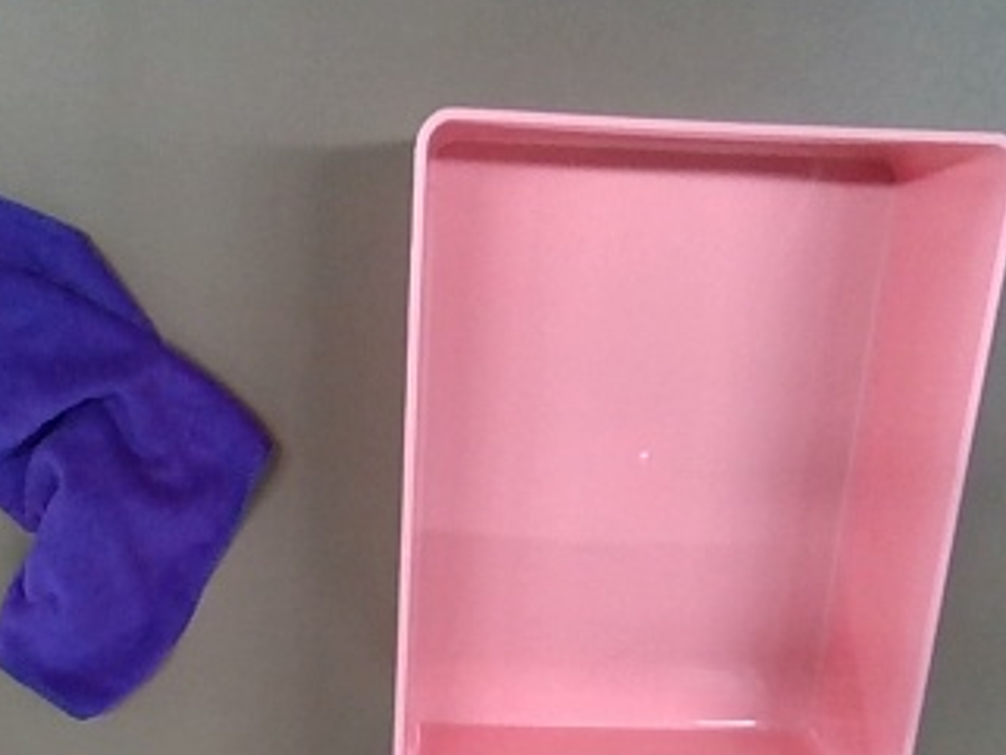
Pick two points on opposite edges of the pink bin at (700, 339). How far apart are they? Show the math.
Actual span ≈ 25.6 cm
Opposite edges: (405, 470), (956, 497)
Span in the image = √((956 − 405)² + (497 − 470)²) = 552 px
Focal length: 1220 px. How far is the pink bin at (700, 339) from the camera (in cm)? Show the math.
Distance from the camera = focal length × actual span / span in the image = 1220 × 25.6 / 552 = 56.6 cm
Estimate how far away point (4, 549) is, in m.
0.625
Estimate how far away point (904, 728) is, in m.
0.558
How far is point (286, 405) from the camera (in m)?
0.603
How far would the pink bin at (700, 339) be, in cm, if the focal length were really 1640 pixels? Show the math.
Distance from the camera = focal length × actual span / span in the image = 1640 × 25.6 / 552 = 76.1 cm
